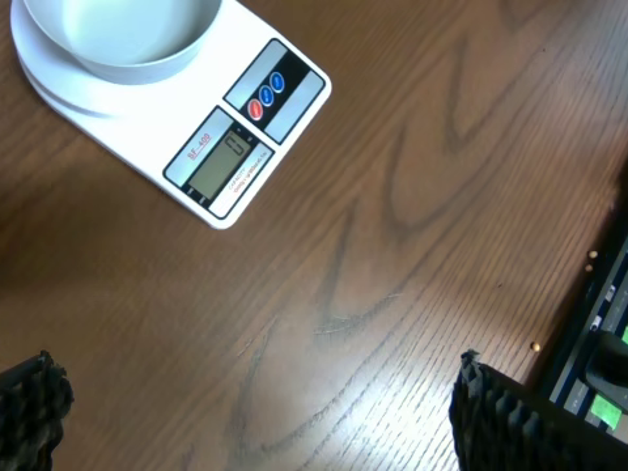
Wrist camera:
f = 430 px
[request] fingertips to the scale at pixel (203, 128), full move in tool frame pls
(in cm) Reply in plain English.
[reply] 4.4 cm to the left, 0.6 cm up and 24.1 cm forward in the gripper frame.
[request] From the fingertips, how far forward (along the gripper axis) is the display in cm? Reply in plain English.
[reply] That'd be 23.3 cm.
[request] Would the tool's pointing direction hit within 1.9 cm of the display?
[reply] No
